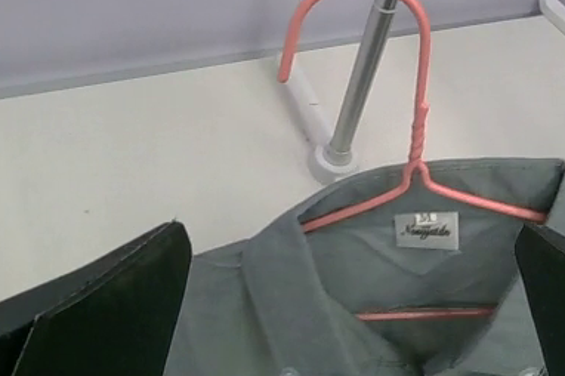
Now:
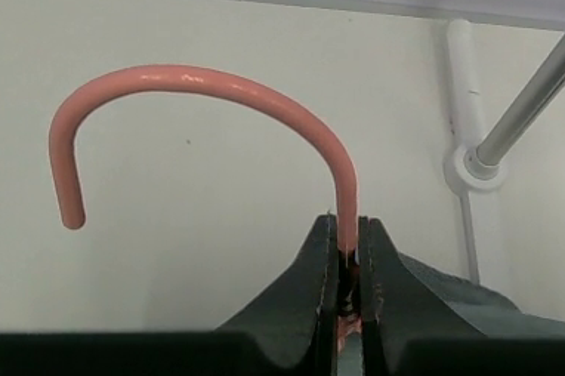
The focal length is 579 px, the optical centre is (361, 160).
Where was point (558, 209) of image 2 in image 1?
hidden
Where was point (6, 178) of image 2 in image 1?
out of view
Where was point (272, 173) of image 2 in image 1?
[170, 215]
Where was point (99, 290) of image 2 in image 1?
hidden
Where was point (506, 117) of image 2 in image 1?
[343, 108]
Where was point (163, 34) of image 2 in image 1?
[29, 130]
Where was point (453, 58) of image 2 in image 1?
[288, 82]
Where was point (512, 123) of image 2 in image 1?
[349, 111]
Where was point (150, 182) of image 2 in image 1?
[62, 255]
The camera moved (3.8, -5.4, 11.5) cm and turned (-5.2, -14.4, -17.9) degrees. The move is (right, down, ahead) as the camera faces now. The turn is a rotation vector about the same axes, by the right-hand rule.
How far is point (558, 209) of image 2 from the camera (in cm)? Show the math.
Match in image 1: hidden, so can't triangulate
Depth by eye ≈ 58.5 cm
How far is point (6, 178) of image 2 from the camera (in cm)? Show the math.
Match in image 1: out of view, so can't triangulate
Depth by eye ≈ 52.2 cm
